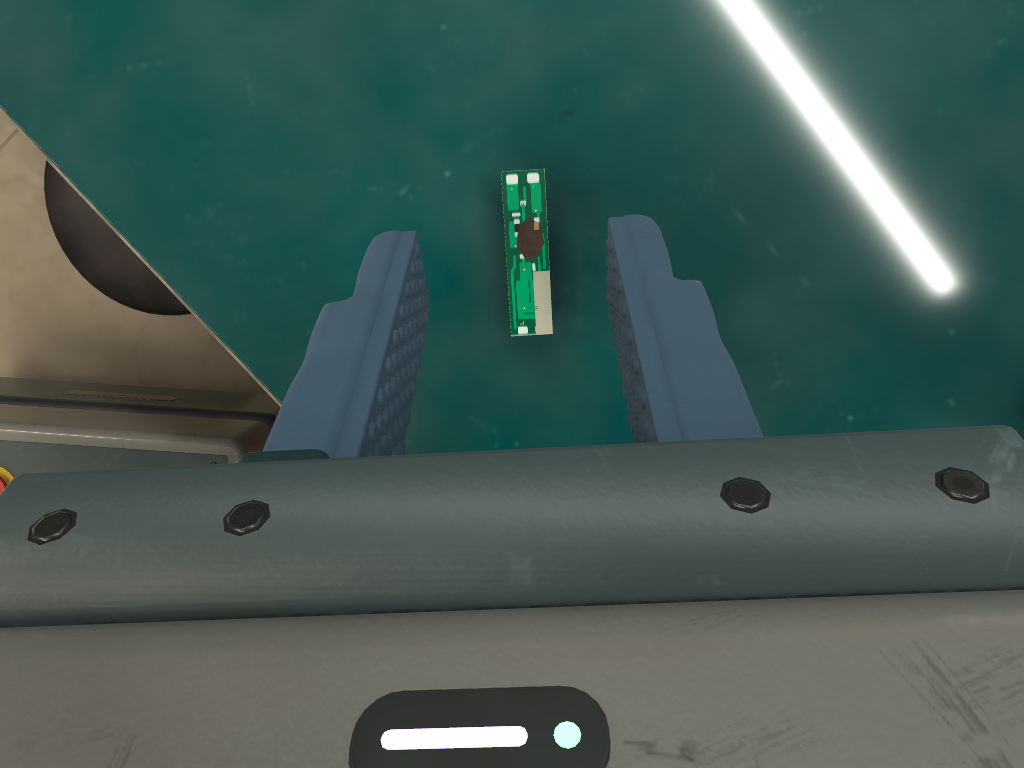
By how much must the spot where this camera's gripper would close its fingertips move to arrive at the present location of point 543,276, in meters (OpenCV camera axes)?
(0.008, -0.003, 0.036)

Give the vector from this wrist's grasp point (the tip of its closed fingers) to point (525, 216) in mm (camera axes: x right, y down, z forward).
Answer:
(3, -18, 34)

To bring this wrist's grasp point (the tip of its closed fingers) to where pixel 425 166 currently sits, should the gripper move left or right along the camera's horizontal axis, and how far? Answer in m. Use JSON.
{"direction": "left", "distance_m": 0.026}

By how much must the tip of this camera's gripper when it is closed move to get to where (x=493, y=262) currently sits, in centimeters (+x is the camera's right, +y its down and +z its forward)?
(-0.6, -0.9, 5.0)

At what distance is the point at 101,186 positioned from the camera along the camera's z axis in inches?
8.37

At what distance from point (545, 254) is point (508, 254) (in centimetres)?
1.0

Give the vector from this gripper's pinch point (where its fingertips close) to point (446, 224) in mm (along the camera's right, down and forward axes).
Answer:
(-20, -19, 48)

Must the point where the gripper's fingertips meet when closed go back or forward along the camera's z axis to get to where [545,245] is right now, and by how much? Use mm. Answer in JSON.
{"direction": "forward", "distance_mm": 35}

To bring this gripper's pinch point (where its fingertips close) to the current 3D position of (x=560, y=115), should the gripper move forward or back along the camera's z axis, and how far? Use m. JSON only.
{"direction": "forward", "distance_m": 0.042}

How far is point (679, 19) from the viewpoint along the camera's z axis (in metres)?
0.20

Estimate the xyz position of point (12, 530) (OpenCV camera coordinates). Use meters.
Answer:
(-0.052, 0.015, 0.075)

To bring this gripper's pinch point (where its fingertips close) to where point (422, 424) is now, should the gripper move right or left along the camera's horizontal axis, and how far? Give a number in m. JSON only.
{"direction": "left", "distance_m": 0.028}

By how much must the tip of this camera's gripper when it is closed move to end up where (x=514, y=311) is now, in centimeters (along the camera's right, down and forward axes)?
(0.0, 0.7, 3.8)

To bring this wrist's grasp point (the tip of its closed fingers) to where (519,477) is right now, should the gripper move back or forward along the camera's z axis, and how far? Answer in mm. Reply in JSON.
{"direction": "back", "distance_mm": 86}

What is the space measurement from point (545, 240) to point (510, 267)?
12 mm

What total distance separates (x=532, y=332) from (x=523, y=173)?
43 millimetres

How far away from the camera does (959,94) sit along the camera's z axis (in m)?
0.20

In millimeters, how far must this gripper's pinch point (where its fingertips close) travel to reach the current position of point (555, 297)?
52

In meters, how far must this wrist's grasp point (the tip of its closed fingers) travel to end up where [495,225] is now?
0.05

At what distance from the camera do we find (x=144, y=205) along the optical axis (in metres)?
0.21
